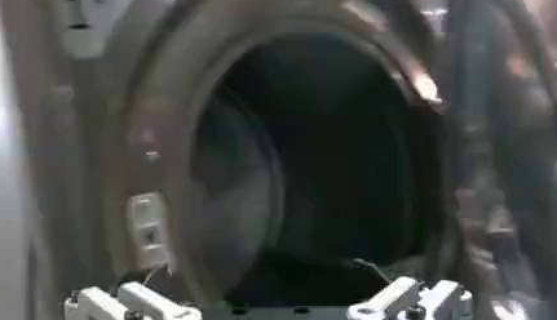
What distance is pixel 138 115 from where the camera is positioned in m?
0.421

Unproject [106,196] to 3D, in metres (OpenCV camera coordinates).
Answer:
(-0.168, 0.036, 0.402)

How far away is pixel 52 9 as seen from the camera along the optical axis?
397 mm

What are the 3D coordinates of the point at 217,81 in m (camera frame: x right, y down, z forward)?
(-0.069, -0.088, 0.478)

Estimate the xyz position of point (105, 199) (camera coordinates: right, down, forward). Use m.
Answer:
(-0.169, 0.038, 0.402)

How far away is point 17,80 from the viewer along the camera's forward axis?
40.1cm

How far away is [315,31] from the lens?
55.3cm

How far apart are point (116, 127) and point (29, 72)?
0.326 feet

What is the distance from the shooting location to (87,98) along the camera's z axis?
403mm

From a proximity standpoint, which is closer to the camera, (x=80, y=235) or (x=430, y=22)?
(x=80, y=235)

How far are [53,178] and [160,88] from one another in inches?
5.46

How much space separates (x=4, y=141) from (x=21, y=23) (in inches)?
33.69

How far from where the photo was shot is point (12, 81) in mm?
402

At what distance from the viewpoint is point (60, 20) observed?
15.66 inches

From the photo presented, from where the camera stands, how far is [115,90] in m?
0.414

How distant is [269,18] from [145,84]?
17.7 cm

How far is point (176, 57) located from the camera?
0.447 m

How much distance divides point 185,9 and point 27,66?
16.9 cm

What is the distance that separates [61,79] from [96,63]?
0.119 ft

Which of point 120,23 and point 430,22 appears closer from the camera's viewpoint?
point 120,23

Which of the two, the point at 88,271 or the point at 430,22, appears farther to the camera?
the point at 430,22
